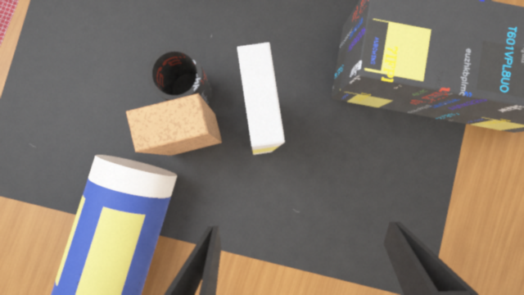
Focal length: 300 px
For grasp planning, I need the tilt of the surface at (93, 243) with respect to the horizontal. 3 degrees.
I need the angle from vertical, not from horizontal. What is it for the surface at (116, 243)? 67 degrees.
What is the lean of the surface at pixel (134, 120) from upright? 89 degrees.
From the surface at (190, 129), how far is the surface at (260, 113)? 5.4 centimeters.
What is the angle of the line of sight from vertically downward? 3 degrees.
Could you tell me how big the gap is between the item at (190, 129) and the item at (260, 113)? 2.3 centimeters.
